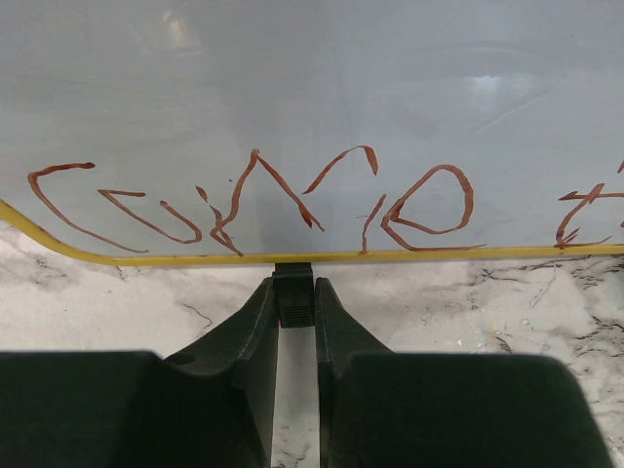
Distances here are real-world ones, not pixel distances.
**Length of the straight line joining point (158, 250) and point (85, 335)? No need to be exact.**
0.07 metres

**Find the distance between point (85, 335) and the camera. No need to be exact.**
0.16 metres

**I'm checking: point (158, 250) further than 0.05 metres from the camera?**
yes

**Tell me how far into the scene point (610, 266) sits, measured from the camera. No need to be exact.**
0.15 metres

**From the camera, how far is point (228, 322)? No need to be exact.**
0.10 metres

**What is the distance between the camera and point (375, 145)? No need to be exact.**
0.08 metres

